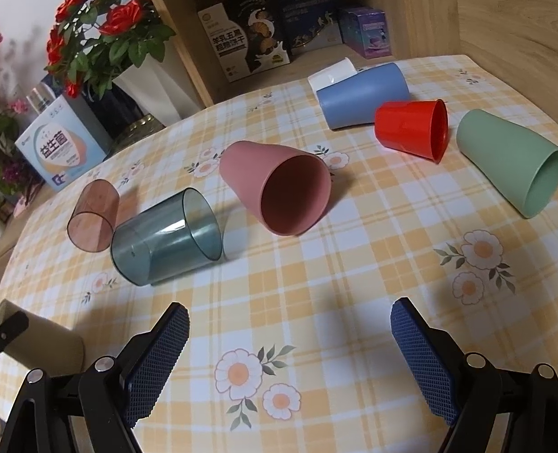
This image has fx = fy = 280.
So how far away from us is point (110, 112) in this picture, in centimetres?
The camera is 67.2 centimetres from point (110, 112).

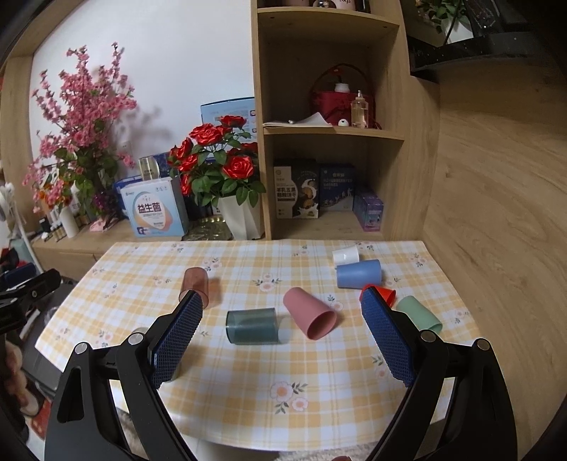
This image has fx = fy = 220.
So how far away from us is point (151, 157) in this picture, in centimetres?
The camera is 77.4 centimetres from point (151, 157).

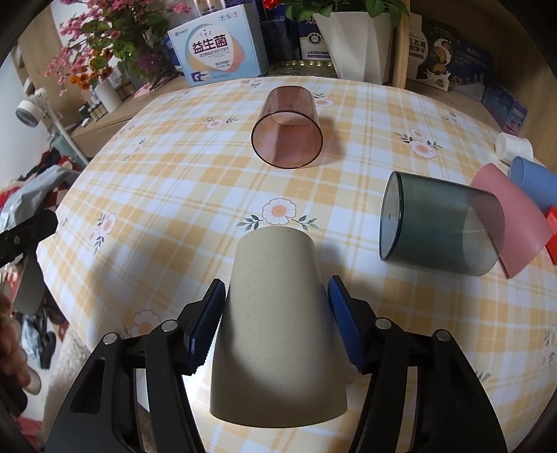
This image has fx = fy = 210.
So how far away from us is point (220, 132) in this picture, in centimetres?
The camera is 29.0 centimetres from point (220, 132).

